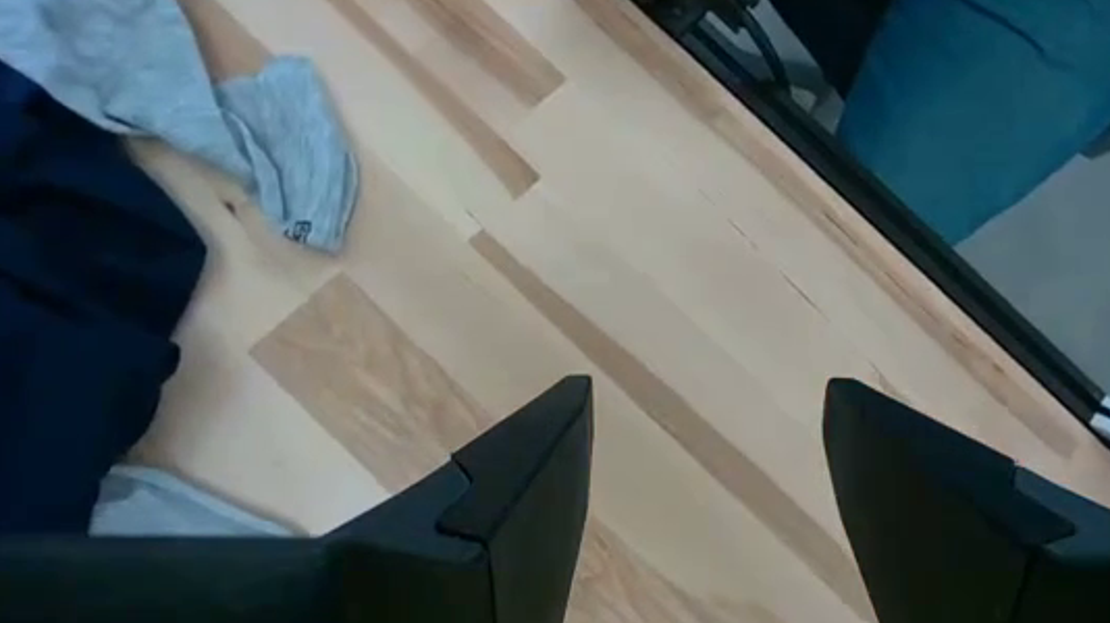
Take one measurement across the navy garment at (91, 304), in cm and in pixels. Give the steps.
Real span: about 13.9 cm
Endpoints: (91, 125), (91, 513)
Span in pixels = 513 - 125 = 388 px
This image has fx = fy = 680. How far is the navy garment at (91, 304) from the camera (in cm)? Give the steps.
Depth = focal length * real span / span in pixels = 680 * 13.9 / 388 = 24.4 cm
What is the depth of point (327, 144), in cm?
27.1
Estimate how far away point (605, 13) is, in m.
0.33
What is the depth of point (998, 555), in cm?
6.0
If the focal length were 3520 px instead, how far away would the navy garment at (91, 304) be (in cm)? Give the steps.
Depth = focal length * real span / span in pixels = 3520 * 13.9 / 388 = 126.1 cm
